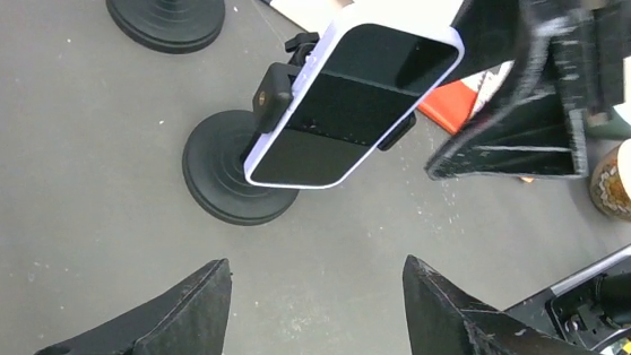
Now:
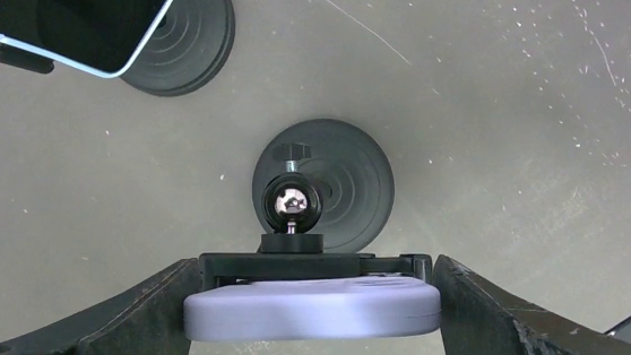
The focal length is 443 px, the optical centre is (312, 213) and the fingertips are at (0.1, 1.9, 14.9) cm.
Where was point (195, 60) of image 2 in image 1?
[184, 30]
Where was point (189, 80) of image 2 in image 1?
[170, 40]
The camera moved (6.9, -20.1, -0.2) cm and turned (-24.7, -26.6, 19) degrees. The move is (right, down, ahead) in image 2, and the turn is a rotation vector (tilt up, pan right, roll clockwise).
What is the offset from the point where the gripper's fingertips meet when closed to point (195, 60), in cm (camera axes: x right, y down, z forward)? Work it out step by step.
Same point in image 1: (184, 30)
Lens distortion: small
With the camera's turn undone = (184, 30) rotated by (24.7, 26.6, -19) degrees = (284, -201)
Shift in y = -201 - 60 = -261 px
Pixels from centre = -201 - 213 = -414 px
Depth = (focal length * move down - pixels from centre * move ahead) / shift = (443 * (-20.1) - (-414) * (-0.2)) / (-261) = (-8904.3 - 82.8) / (-261) = -8987.1 / (-261) = 34.4 cm
Right of the camera = (x - centre x) * depth / focal length = (195 - 312) * 34.4 / 443 = -9.1 cm
Down from the camera = (y - centre y) * depth / focal length = (60 - 213) * 34.4 / 443 = -11.9 cm
From the fingertips = (right, down, depth) - fingertips = (-9.1, -11.9, 34.4) - (0.1, 1.9, 14.9) = (-9.2, -13.8, 19.5) cm
Is that point where the fingertips would close? no
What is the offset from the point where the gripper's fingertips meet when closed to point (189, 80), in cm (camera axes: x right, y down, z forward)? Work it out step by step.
Same point in image 1: (170, 40)
Lens distortion: small
With the camera's turn undone = (170, 40) rotated by (24.7, 26.6, -19) degrees = (275, -176)
Shift in y = -176 - 80 = -256 px
Pixels from centre = -176 - 213 = -389 px
Depth = (focal length * move down - pixels from centre * move ahead) / shift = (443 * (-20.1) - (-389) * (-0.2)) / (-256) = (-8904.3 - 77.8) / (-256) = -8982.1 / (-256) = 35.1 cm
Right of the camera = (x - centre x) * depth / focal length = (189 - 312) * 35.1 / 443 = -9.7 cm
Down from the camera = (y - centre y) * depth / focal length = (80 - 213) * 35.1 / 443 = -10.5 cm
From the fingertips = (right, down, depth) - fingertips = (-9.7, -10.5, 35.1) - (0.1, 1.9, 14.9) = (-9.8, -12.4, 20.2) cm
Is that point where the fingertips would close? no
